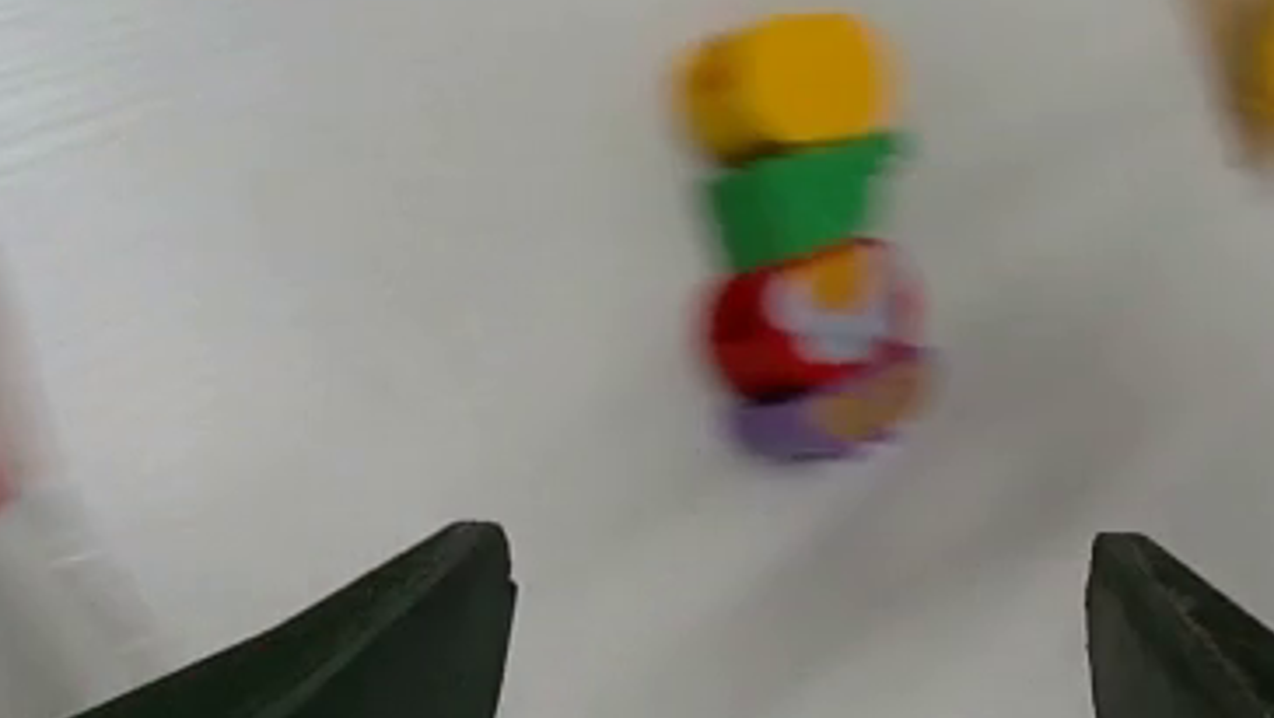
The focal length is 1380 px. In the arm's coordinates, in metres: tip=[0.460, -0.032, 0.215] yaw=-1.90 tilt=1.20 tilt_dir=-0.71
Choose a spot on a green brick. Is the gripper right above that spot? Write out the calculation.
Green brick: at (803, 201)
Going straight down, the gripper lands at: (163, 593)
Gap right in the picture: about 0.159 m
Gap up in the picture: about 0.116 m
Picture right, in the arm's axes = (cos(yaw), sin(yaw)) = (cos(-1.90), sin(-1.90)) = (-0.323, -0.946)
Picture up, in the arm's axes = (-sin(yaw), cos(yaw)) = (0.946, -0.323)
Move = gap right * picture right + gap up * picture up = 0.159 * (-0.323, -0.946) + 0.116 * (0.946, -0.323) = (0.058, -0.188) m
Goal = tip + move = (0.460, -0.032) + (0.058, -0.188) = (0.518, -0.220) m
Length of the move = sqrt(0.058^2 + (-0.188)^2) = 0.197 m
Lined up (within 0.02 m)? 0.197 >= 0.02, so no
